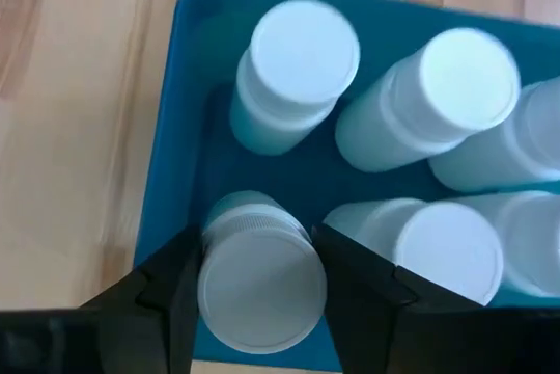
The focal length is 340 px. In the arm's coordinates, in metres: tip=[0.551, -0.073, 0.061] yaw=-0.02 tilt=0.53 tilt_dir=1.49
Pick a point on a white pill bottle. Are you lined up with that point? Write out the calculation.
White pill bottle: pixel (259, 281)
Where the gripper would land: (263, 242)
Offset right in the image ≈ -0.004 m
Offset up in the image ≈ -0.010 m
Image right, in the arm's axes = (cos(yaw), sin(yaw)) = (cos(-0.02), sin(-0.02)) = (1.000, -0.020)
Image up, in the arm's axes = (-sin(yaw), cos(yaw)) = (0.020, 1.000)
Move = offset right * image right + offset up * image up = -0.004 * (1.000, -0.020) + (-0.010) * (0.020, 1.000) = (-0.004, -0.010) m
Target = tip + move = (0.551, -0.073) + (-0.004, -0.010) = (0.547, -0.083) m
Distance to move = sqrt((-0.004)^2 + (-0.010)^2) = 0.011 m
Lined up (within 0.02 m)? 0.011 < 0.02, so yes
